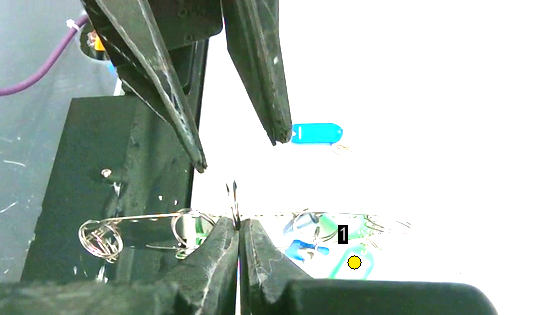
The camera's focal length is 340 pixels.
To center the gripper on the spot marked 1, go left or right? From what I can see, right.
